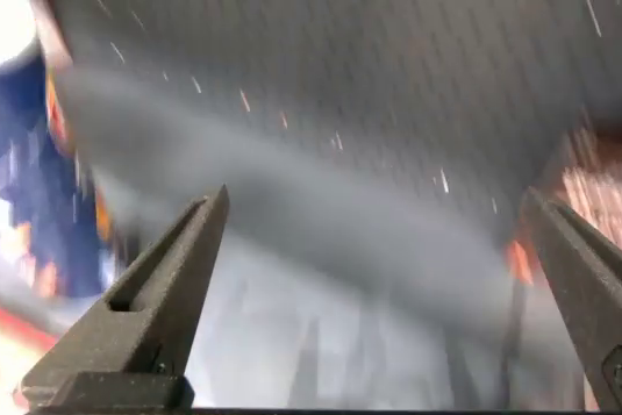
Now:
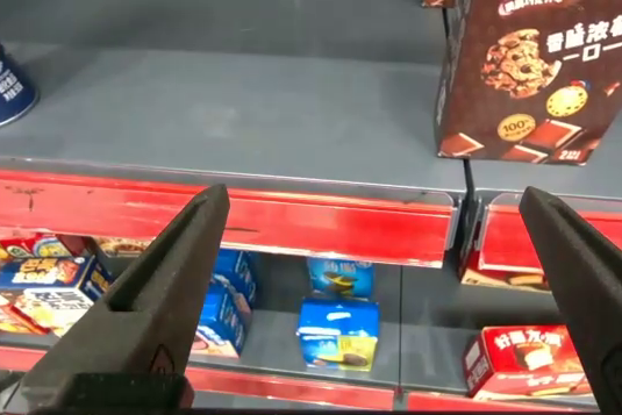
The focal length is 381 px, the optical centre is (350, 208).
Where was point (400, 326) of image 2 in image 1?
out of view
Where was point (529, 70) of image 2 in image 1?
out of view
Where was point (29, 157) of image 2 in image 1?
hidden
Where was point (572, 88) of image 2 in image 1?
out of view
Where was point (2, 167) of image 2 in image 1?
hidden
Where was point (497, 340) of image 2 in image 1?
out of view
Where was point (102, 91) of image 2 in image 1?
hidden
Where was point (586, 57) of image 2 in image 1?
out of view
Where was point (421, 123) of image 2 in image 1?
out of view
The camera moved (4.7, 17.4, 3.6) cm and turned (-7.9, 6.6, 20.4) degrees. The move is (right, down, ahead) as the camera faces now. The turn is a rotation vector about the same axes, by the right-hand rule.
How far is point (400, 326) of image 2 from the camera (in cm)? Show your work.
Match in image 1: out of view, so can't triangulate
Estimated depth ~ 57.9 cm
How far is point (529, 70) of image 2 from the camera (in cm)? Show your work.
Match in image 1: out of view, so can't triangulate
Estimated depth ~ 18.5 cm
